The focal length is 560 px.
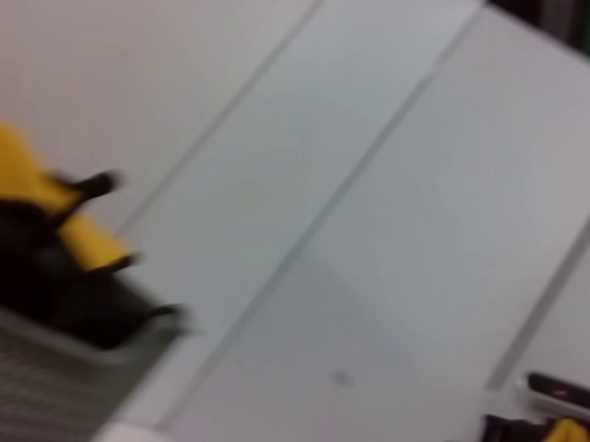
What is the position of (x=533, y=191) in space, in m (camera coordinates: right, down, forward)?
(0.454, -0.059, 1.053)

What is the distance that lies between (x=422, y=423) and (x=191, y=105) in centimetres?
60.8

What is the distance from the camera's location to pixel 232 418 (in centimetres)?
82.0

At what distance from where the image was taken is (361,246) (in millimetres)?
921

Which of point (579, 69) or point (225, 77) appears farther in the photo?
point (579, 69)

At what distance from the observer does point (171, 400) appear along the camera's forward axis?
31.48 inches

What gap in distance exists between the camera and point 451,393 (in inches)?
36.07

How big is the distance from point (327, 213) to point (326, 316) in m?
0.164

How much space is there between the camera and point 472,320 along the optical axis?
957 millimetres

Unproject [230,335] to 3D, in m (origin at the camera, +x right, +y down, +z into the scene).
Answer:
(-0.086, 0.167, 0.836)

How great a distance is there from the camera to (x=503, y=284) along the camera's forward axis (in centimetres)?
98.2

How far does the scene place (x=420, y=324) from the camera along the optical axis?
94.9cm

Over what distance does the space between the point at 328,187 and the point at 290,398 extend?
1.087ft

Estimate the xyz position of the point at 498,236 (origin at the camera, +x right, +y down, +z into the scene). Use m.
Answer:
(0.375, 0.023, 1.013)

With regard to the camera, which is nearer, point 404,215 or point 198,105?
point 198,105

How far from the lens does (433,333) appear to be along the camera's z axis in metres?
0.946

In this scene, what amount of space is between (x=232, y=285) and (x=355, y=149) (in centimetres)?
30.1

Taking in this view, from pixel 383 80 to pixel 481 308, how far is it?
424 mm

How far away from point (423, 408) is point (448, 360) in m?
0.089

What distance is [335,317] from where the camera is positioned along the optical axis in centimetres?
89.2

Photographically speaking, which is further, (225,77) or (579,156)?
(579,156)
